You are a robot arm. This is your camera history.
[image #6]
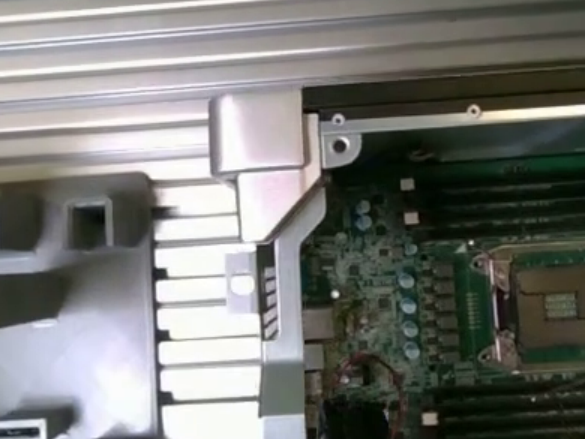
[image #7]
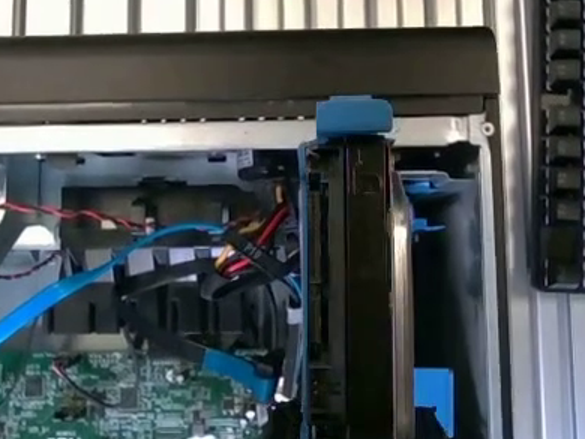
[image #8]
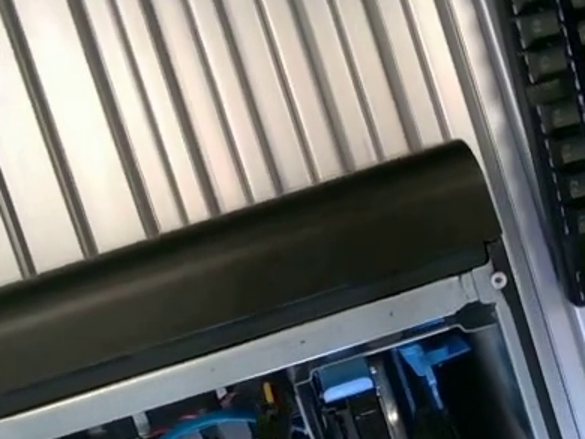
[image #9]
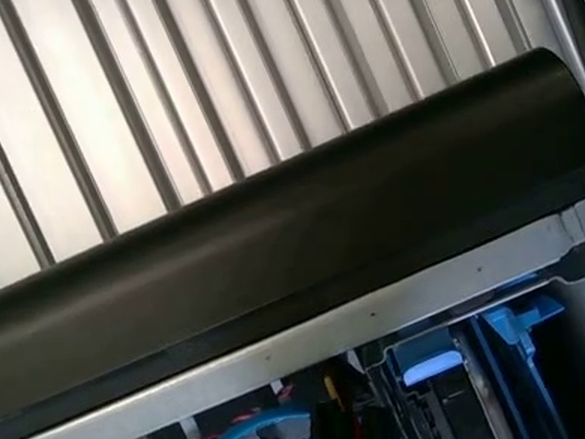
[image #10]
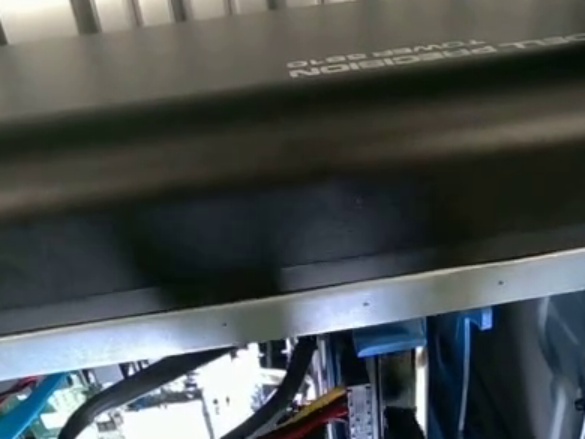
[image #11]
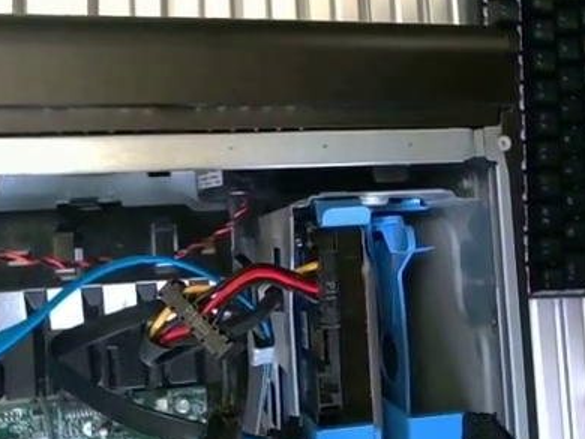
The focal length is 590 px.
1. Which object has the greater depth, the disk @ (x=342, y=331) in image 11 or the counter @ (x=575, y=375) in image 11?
The counter sits farther back.
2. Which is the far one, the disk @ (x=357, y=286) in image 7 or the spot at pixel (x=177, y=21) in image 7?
The spot at pixel (x=177, y=21) in image 7 lies farther out.
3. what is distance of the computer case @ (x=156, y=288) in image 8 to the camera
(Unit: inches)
The depth is 7.1 in.
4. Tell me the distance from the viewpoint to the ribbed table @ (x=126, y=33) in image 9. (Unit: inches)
The camera is 12.4 in from the ribbed table @ (x=126, y=33) in image 9.
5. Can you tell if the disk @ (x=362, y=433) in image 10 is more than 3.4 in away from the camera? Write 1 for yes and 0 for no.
1
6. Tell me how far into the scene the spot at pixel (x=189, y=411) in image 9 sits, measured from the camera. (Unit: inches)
Its depth is about 6.0 in.
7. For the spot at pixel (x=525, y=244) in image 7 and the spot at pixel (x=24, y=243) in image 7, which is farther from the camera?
Probably the spot at pixel (x=525, y=244) in image 7.
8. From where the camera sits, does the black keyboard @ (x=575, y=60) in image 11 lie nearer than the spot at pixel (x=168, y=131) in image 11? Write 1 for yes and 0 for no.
0
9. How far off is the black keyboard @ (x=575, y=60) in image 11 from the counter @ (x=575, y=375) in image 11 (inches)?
The distance is about 8.0 in.
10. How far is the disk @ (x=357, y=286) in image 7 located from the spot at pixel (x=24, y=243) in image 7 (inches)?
8.6 in
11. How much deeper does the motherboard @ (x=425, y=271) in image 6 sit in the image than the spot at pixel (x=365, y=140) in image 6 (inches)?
About 5.1 in further away.
